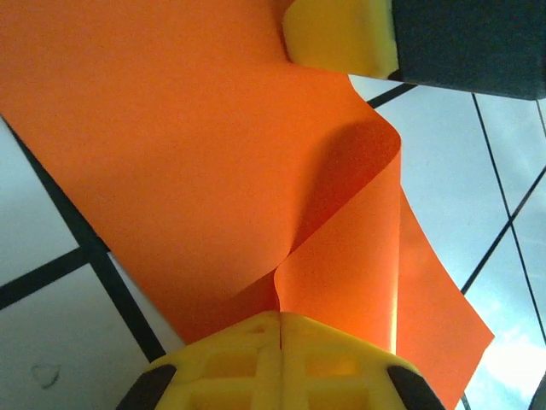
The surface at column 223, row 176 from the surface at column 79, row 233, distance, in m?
0.037 m

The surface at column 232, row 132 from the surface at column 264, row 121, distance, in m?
0.012 m

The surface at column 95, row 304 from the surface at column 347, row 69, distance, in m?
0.085 m

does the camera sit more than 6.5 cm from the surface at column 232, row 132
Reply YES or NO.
YES

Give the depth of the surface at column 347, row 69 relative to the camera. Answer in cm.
9.1 cm

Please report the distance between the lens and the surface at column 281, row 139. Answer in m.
0.104 m

